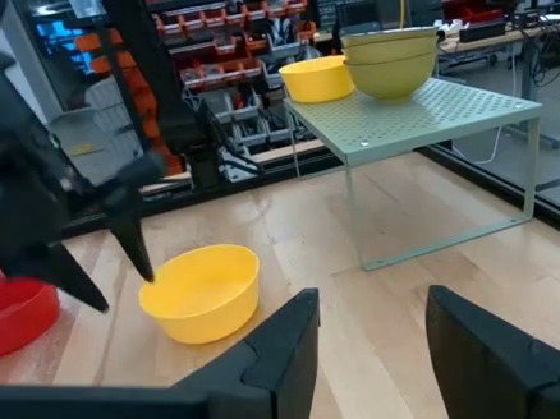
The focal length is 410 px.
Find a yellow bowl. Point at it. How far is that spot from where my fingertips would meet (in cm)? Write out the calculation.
Where the fingertips would meet: at (368, 302), depth ≈ 10.9 cm
Yellow bowl: at (201, 299), depth ≈ 44.7 cm
Ahead = object depth - fingertip depth = 44.7 - 10.9 = 33.8 cm
Right of the fingertips ≈ -14.8 cm
Down from the fingertips ≈ 5.5 cm
Distance = sqrt(ahead^2 + right^2 + down^2) = sqrt(33.8^2 + (-14.8)^2 + 5.5^2) = 37.3 cm
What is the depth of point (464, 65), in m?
3.805
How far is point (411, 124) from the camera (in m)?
0.439
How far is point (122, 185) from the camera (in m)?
0.318
